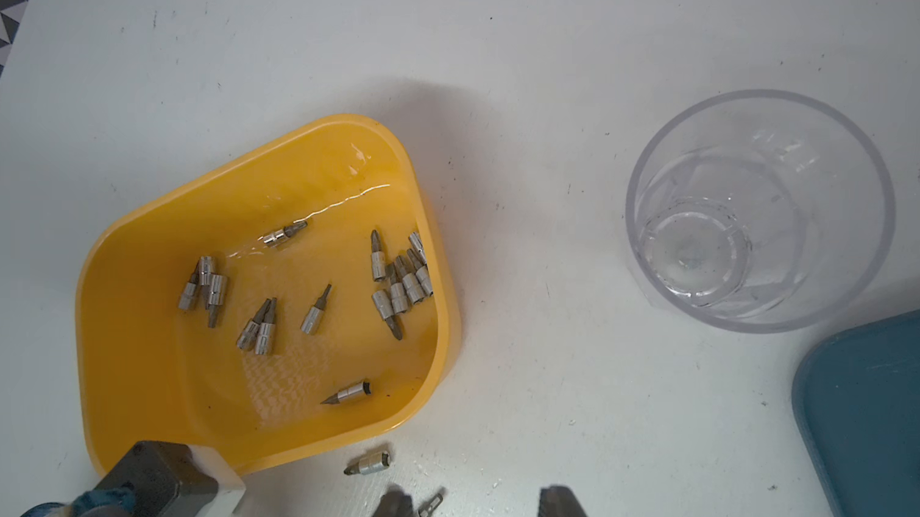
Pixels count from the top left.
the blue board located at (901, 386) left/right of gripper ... Right
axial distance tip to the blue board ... 9.1cm
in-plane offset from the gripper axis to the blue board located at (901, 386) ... Right: 21.8cm / down: 4.9cm
